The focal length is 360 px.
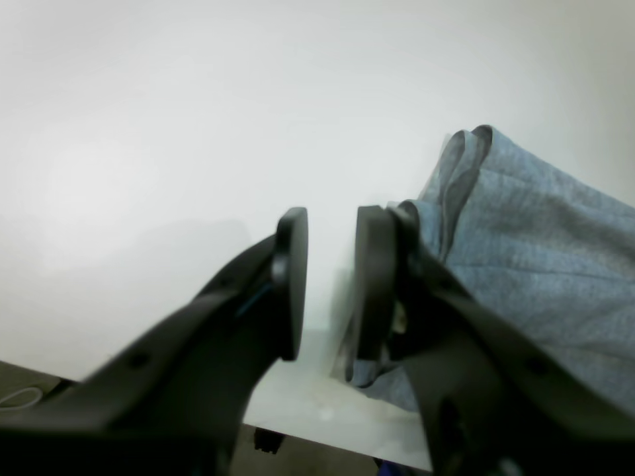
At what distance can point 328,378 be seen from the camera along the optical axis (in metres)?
0.214

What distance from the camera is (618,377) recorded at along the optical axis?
0.221 meters

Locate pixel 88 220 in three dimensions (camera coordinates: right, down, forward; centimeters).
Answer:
(-11.3, -0.9, 18.7)

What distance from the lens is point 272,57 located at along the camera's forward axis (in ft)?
0.636

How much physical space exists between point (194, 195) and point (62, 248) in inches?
2.67

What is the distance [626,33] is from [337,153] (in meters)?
0.216

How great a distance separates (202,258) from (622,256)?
27.7 cm

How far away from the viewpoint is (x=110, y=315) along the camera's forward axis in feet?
0.632

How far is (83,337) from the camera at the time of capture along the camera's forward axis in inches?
7.56

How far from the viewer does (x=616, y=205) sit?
230mm

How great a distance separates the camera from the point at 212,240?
0.197 m

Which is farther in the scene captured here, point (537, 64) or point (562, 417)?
point (537, 64)

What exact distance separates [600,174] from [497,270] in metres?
0.100

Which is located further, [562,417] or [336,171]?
[336,171]

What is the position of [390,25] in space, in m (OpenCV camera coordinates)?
(0.041, -0.120, 0.201)

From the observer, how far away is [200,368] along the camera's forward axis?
67 millimetres

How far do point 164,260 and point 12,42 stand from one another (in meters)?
0.121

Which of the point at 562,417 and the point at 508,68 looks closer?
the point at 562,417

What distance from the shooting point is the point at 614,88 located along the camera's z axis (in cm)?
22.5

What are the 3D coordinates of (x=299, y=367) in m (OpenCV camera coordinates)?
(-0.010, 0.076, 0.211)

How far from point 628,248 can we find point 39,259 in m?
0.354
